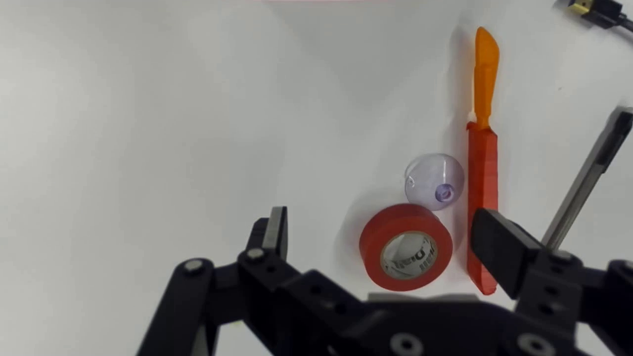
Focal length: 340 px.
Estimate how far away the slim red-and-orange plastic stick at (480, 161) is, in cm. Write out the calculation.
Actual size ≈ 1.9 cm
Edges: (468, 161), (497, 161)
Size in the image = 497 - 468 = 29 px
Distance = focal length × actual size / size in the image = 340 × 1.9 / 29 = 22.3 cm
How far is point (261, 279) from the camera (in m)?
0.101
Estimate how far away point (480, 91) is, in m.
0.216
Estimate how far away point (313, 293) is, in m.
0.090
